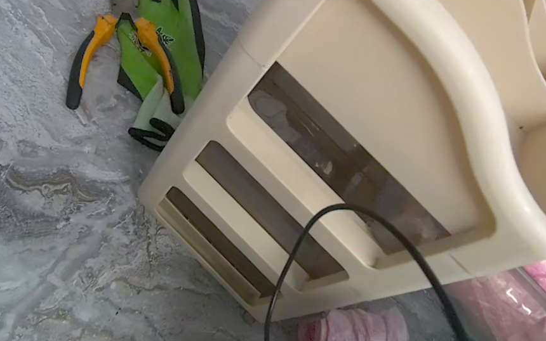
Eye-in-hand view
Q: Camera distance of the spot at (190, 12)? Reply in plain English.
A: Measured from the camera, the spot at (190, 12) is 46.1 cm away.
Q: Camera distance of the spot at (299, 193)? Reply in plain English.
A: Measured from the camera, the spot at (299, 193) is 24.7 cm away.
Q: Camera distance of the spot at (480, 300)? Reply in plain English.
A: Measured from the camera, the spot at (480, 300) is 26.8 cm away.
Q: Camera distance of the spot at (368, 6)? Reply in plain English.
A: Measured from the camera, the spot at (368, 6) is 16.6 cm away.
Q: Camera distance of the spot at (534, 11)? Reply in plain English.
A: Measured from the camera, the spot at (534, 11) is 27.2 cm away.
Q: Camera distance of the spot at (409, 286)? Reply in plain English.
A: Measured from the camera, the spot at (409, 286) is 24.5 cm away.
